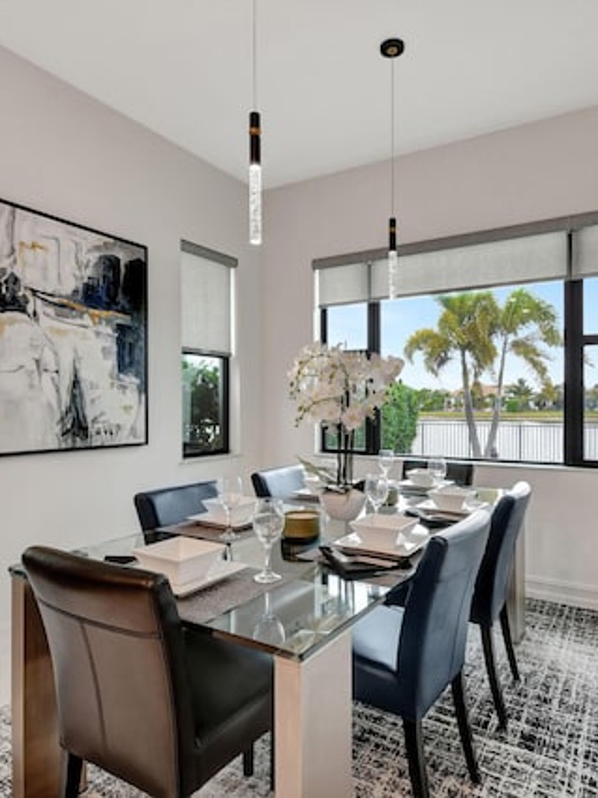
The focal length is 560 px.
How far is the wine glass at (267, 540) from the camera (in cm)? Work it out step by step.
Edge pixels: (268, 500), (268, 584)
Physical size ~ 24.7 cm
Size in pixels = 584 - 500 = 84 px
Distance from the camera = focal length * physical size / size in pixels = 560 * 24.7 / 84 = 164.7 cm
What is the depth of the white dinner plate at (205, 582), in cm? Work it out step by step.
Edge pixels: (175, 595), (240, 562)
Physical size ~ 20.6 cm
Size in pixels = sqrt((240 - 175)**2 + (595 - 562)**2) = 73 px
Distance from the camera = focal length * physical size / size in pixels = 560 * 20.6 / 73 = 158.0 cm
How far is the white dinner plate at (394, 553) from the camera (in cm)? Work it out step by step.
Edge pixels: (330, 544), (425, 545)
Physical size ~ 31.9 cm
Size in pixels = sqrt((425 - 330)**2 + (545 - 544)**2) = 95 px
Distance from the camera = focal length * physical size / size in pixels = 560 * 31.9 / 95 = 188.0 cm
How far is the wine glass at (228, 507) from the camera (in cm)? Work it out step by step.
Edge pixels: (230, 477), (230, 546)
Physical size ~ 26.4 cm
Size in pixels = 546 - 477 = 69 px
Distance from the camera = focal length * physical size / size in pixels = 560 * 26.4 / 69 = 214.3 cm
